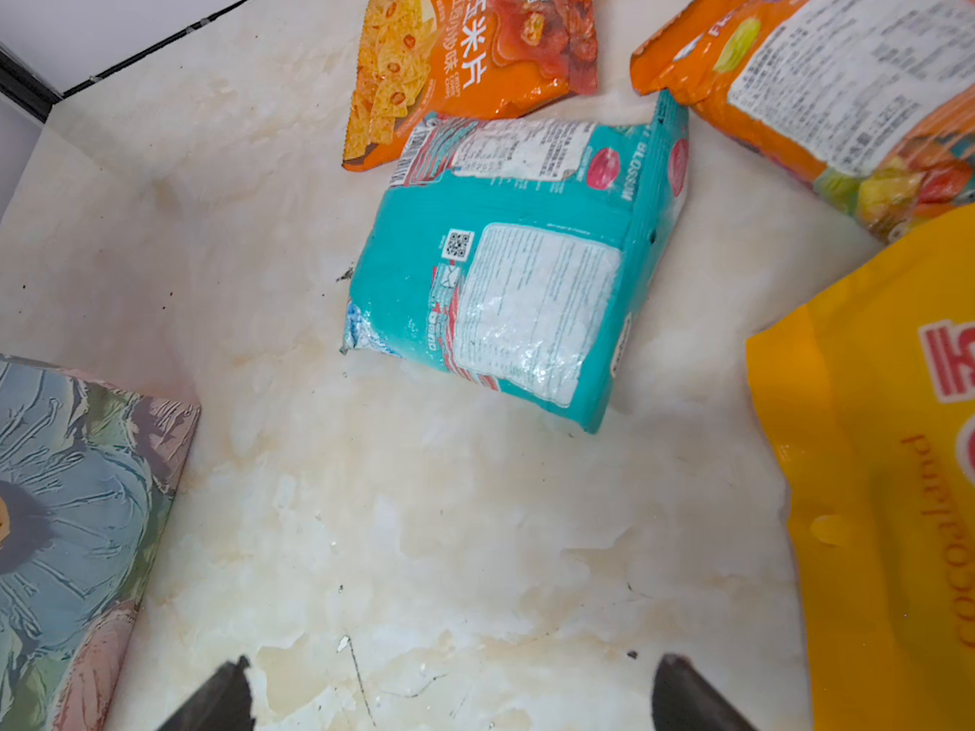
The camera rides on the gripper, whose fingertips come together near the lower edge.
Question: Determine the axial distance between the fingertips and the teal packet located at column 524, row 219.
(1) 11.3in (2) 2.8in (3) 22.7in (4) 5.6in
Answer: 4

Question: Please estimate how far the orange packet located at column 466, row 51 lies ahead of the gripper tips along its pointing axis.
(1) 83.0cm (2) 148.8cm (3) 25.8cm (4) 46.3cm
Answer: 3

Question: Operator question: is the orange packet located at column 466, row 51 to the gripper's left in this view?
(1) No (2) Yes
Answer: 1

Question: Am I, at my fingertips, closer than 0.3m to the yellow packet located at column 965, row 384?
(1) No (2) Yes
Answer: 2

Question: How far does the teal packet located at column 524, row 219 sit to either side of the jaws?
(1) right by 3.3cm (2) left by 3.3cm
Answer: 1

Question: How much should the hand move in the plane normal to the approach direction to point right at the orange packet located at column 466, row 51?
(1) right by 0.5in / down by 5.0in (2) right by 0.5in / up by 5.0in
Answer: 2

